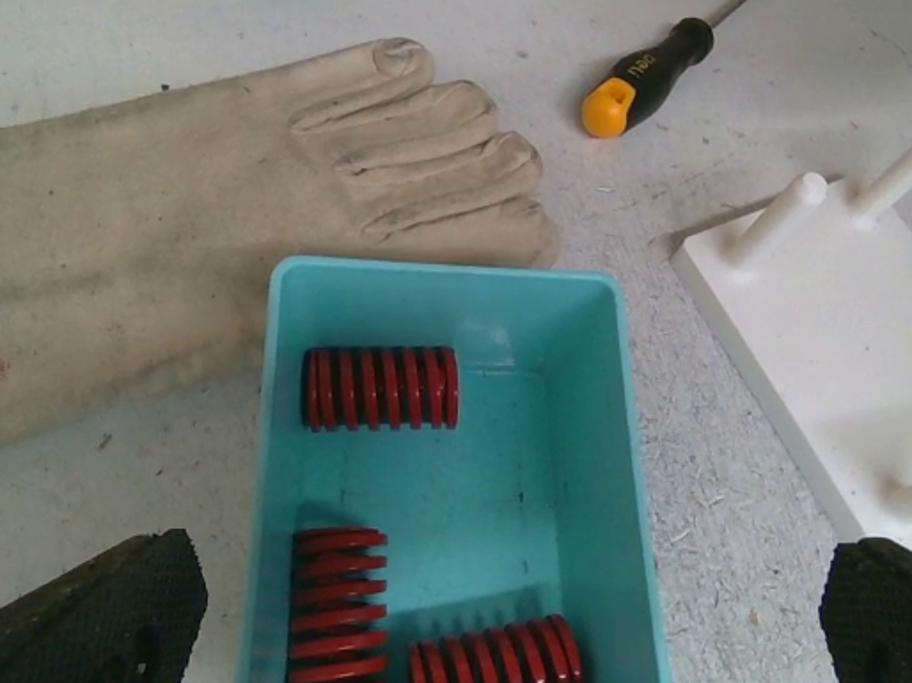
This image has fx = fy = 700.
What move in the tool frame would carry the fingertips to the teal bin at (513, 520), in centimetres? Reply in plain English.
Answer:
Measured from the fingertips in the gripper frame, the teal bin at (513, 520) lies 0.3cm to the left, 10.0cm down and 12.9cm forward.
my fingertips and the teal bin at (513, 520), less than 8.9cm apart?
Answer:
no
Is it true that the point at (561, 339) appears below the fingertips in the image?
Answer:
No.
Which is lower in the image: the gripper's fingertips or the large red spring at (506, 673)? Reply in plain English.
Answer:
In the image, the large red spring at (506, 673) appears lower than the gripper's fingertips.
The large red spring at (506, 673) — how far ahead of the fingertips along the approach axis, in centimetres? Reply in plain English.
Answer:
To be level with the large red spring at (506, 673), the gripper must still advance 7.2cm.
